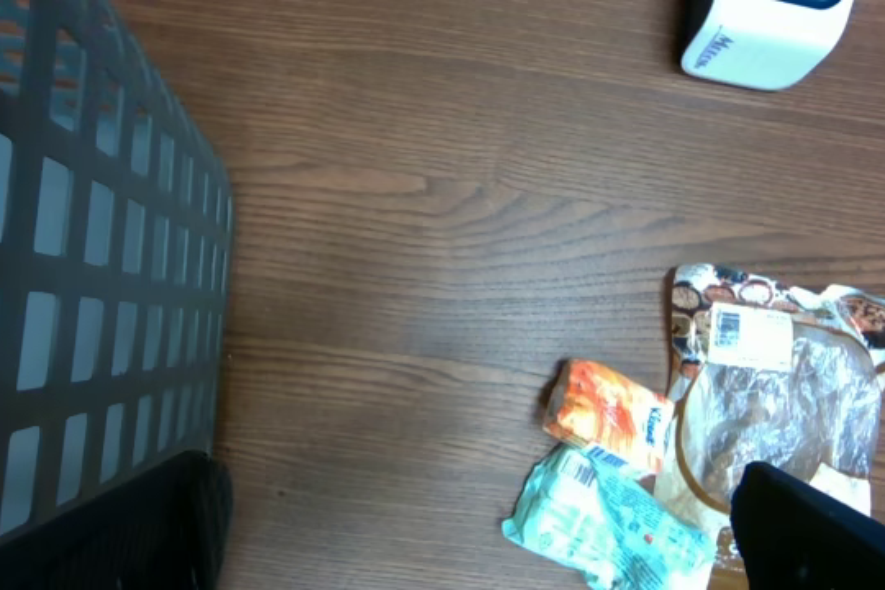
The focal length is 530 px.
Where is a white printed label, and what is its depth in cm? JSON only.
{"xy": [749, 343], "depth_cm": 34.2}
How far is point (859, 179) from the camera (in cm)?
39.6
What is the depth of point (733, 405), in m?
0.344
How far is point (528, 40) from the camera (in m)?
0.382
